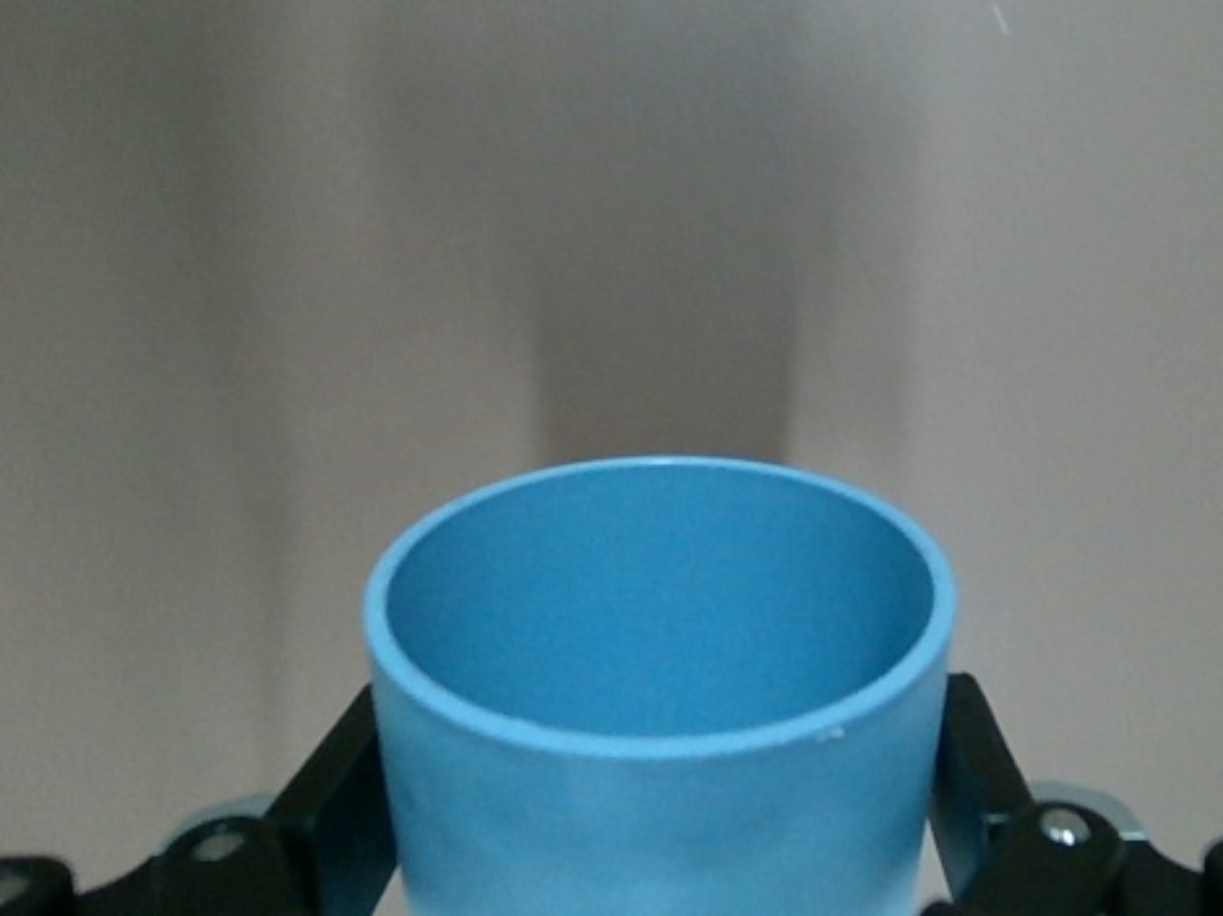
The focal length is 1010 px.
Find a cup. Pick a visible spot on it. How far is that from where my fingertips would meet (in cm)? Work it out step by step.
Where the fingertips would meet: pixel (672, 721), depth ≈ 16.4 cm
Cup: pixel (661, 674), depth ≈ 18.1 cm
Forward = object depth − fingertip depth = 18.1 − 16.4 = 1.7 cm
Right of the fingertips ≈ -0.3 cm
Down from the fingertips ≈ -0.2 cm
Total distance = √(forward² + right² + down²) = √(1.7² + (-0.3)² + (-0.2)²) = 1.7 cm
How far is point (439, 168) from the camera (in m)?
0.274
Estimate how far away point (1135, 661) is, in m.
0.280
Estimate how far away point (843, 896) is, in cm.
12.3
